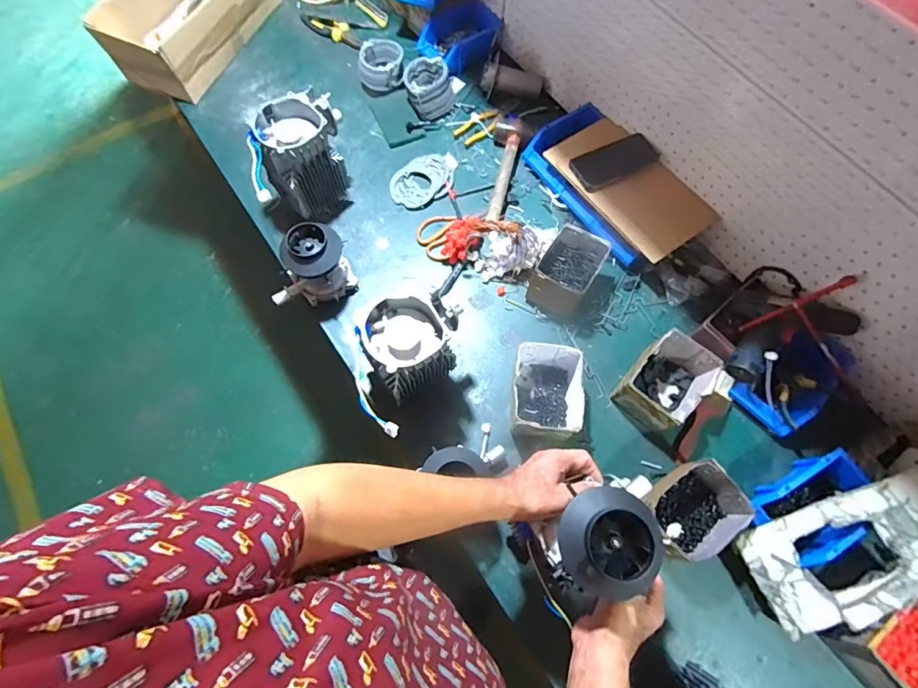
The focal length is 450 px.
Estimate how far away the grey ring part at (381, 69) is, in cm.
106.7
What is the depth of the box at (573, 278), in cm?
87.1
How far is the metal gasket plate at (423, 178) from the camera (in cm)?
99.3
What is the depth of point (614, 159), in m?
0.904
